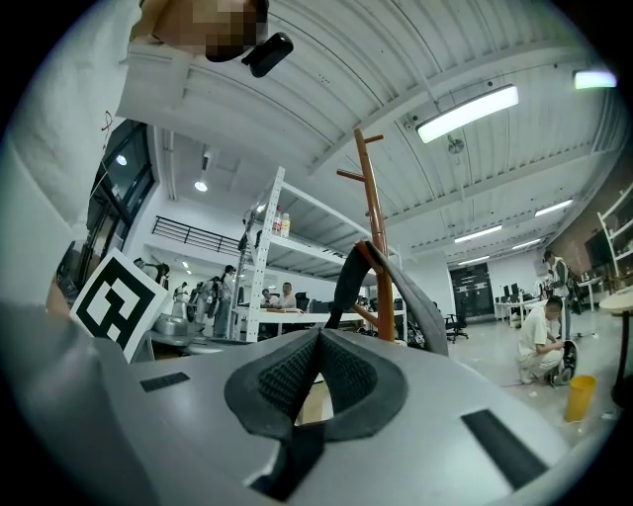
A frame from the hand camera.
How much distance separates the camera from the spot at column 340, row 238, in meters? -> Approx. 1.704 m
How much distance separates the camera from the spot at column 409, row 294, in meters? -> Approx. 0.159 m
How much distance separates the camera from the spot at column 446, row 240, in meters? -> Approx. 3.411 m
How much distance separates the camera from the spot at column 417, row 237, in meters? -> Approx. 3.576 m
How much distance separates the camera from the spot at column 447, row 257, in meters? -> Approx. 4.453 m
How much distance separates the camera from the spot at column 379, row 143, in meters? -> Approx. 1.507 m
